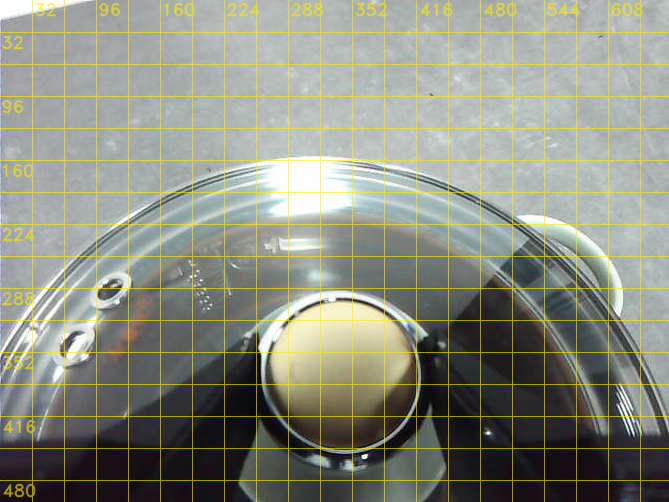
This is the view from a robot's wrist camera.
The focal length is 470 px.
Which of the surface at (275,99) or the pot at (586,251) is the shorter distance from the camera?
The pot at (586,251), it seems.

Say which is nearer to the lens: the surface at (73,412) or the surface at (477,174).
That's the surface at (73,412).

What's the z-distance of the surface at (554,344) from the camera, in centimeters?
I'd say 19.6 centimeters.

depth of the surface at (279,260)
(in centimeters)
21.7 centimeters.

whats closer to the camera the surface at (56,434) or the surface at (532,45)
Going with the surface at (56,434).

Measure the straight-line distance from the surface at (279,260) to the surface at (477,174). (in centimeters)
Somewhere around 24.7 centimeters.

